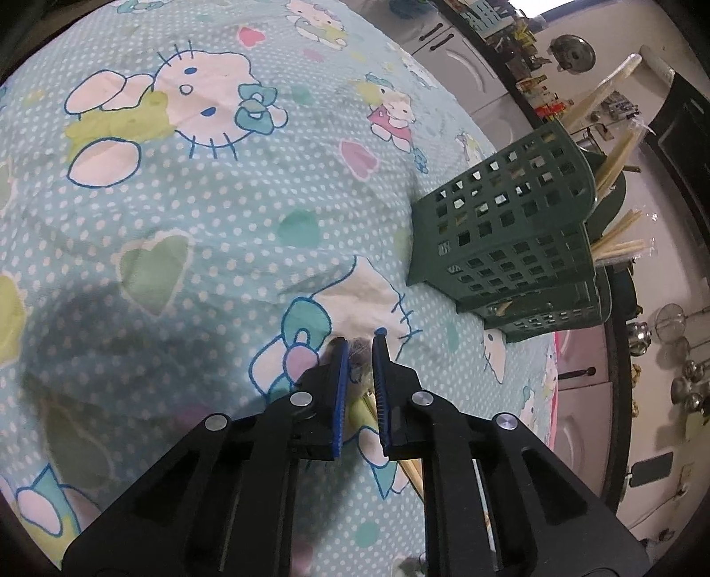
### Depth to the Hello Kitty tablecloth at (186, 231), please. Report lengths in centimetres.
It's roughly 8.6 cm from the lens.

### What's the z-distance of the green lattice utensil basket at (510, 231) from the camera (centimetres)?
The camera is 11.9 cm from the green lattice utensil basket at (510, 231).

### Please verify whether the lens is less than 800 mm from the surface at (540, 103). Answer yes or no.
No

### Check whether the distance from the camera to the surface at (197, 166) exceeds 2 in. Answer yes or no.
Yes

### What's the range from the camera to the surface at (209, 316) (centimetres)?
8.5 cm.

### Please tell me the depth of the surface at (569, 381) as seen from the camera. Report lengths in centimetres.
45.2 cm or so.

